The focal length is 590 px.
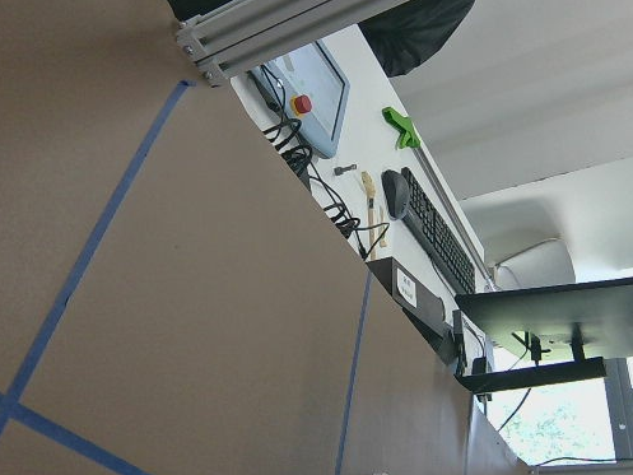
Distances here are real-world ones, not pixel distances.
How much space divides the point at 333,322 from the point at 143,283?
304 millimetres

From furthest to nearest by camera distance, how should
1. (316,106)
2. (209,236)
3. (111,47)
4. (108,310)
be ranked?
1. (316,106)
2. (209,236)
3. (111,47)
4. (108,310)

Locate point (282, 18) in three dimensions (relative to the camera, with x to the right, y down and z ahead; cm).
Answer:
(-3.2, -20.5, 55.1)

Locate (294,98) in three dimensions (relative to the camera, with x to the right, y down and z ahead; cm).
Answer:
(-3.4, -21.7, 92.1)

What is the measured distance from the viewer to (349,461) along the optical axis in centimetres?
70.9

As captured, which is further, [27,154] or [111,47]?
[111,47]

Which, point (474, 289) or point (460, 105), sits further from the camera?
point (460, 105)

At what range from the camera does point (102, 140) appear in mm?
495

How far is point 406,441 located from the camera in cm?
84.9

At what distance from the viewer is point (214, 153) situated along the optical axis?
0.615 metres

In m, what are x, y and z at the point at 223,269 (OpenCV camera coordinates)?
(-0.091, 0.031, 0.588)

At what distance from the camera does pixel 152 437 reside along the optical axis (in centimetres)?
47.3

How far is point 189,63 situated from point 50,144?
0.200m

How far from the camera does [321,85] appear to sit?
3.380 ft

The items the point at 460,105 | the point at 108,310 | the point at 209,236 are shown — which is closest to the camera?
the point at 108,310

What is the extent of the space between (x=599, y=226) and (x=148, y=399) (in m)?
2.362

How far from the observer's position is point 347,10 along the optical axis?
0.534m

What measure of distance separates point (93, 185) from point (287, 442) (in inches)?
12.73

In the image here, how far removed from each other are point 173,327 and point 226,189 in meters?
0.167

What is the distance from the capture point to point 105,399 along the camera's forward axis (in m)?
0.445

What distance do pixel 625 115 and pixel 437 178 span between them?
1176 mm

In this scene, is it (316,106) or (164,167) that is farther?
(316,106)

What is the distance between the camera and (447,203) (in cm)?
158.4
